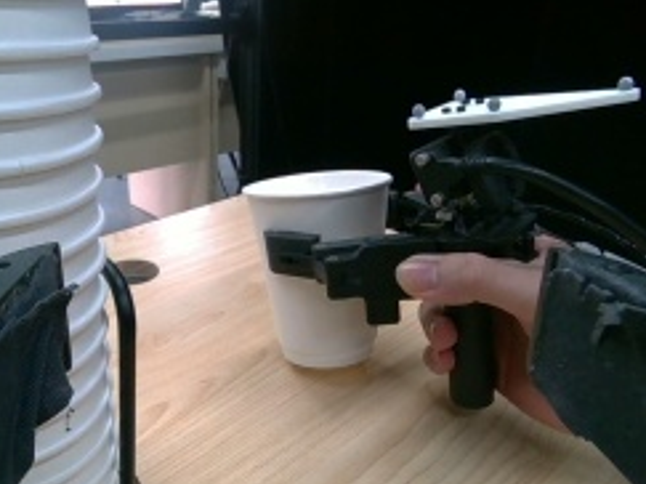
From the cup at 323,328 to pixel 163,150 it is 1732 millimeters.
Measured from the camera, the cup at 323,328 is 346 millimeters away.
Along the camera's viewing axis, pixel 493,336 is 317 millimeters out.
The distance from pixel 312,19 to pixel 381,256 is 1400 millimeters.
